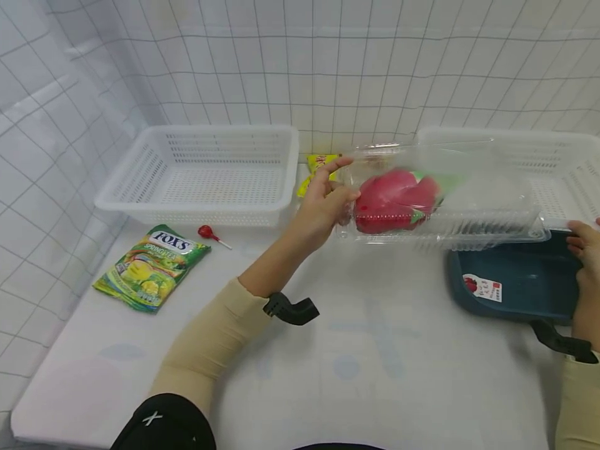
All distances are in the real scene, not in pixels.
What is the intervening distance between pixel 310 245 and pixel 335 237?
213mm

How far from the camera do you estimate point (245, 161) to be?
712 mm

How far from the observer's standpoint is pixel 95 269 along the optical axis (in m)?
0.540

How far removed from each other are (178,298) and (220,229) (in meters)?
0.162

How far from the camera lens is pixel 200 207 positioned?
62.4cm

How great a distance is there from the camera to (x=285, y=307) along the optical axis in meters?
0.360

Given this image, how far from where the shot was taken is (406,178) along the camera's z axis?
1.200ft

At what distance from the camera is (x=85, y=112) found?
453 millimetres

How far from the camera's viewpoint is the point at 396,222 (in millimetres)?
358

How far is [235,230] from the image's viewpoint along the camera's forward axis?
1.948ft

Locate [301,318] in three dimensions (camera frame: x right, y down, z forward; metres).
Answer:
(0.002, 0.125, 0.360)

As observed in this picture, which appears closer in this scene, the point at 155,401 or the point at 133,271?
the point at 155,401

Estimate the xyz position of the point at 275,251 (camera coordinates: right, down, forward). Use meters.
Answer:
(-0.028, 0.035, 0.354)

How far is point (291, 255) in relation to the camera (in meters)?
0.353

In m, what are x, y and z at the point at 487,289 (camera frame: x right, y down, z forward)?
(0.309, 0.118, 0.486)

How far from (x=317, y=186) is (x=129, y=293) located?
14.47 inches

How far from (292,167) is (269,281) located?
27.5 cm

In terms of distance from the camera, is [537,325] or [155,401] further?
[537,325]

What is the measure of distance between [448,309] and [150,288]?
0.477m

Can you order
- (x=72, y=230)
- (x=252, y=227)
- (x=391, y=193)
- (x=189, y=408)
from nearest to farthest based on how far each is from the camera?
(x=189, y=408), (x=391, y=193), (x=72, y=230), (x=252, y=227)

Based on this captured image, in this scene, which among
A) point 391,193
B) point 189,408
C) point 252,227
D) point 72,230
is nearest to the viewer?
point 189,408

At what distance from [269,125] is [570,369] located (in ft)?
2.110
